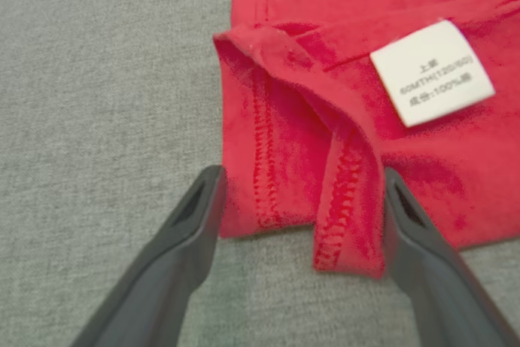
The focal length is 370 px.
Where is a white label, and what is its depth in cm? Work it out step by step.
Pixel: (427, 64)
Opposite edges: (389, 94), (474, 53)
Apparent size = sqrt((474 - 389)**2 + (94 - 53)**2) = 94 px
Physical size ~ 2.6 cm
Depth = focal length * physical size / apparent size = 370 * 2.6 / 94 = 10.2 cm
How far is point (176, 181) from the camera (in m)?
0.120
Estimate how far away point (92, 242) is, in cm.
11.3
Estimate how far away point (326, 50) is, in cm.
12.4
